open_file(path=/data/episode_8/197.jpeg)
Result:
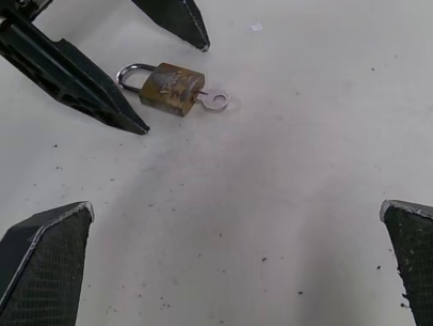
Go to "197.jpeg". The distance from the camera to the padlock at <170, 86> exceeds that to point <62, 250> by 0.10 meters.
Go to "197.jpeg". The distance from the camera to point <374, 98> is 0.18 meters.
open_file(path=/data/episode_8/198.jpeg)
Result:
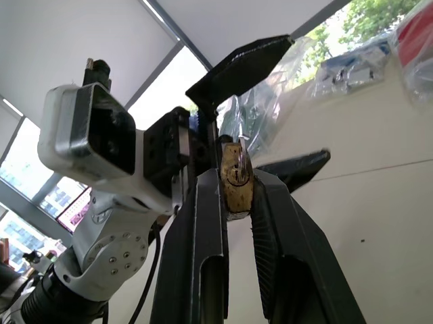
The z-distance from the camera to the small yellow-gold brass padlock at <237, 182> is 0.09 meters.
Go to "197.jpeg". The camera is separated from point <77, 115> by 0.18 meters.
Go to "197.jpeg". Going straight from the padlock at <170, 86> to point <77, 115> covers 0.04 meters.
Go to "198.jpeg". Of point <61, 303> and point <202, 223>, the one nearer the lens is point <202, 223>.
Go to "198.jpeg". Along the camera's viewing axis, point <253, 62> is 0.14 meters out.
